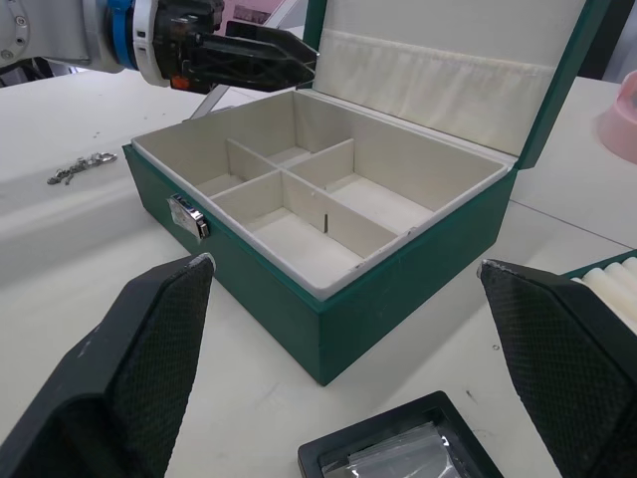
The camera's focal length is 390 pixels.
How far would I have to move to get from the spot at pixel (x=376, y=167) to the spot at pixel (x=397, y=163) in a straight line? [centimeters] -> Around 2.2 cm
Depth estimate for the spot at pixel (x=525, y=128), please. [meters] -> Around 0.255 m
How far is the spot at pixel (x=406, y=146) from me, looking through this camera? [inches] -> Around 11.8 in
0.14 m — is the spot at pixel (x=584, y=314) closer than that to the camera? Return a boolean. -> True
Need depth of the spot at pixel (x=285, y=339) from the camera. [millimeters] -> Around 203 mm
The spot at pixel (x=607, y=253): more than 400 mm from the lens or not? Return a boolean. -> False
